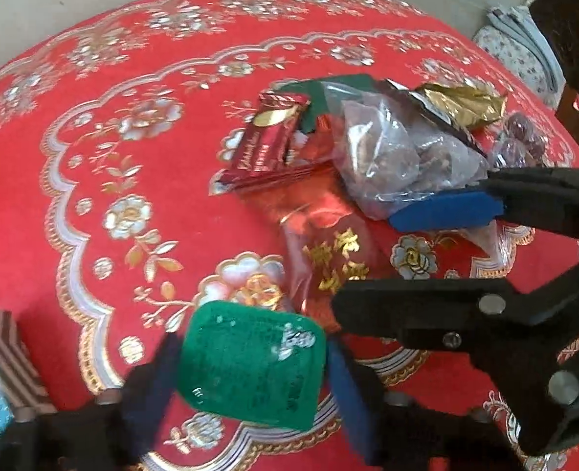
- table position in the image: (10, 216)
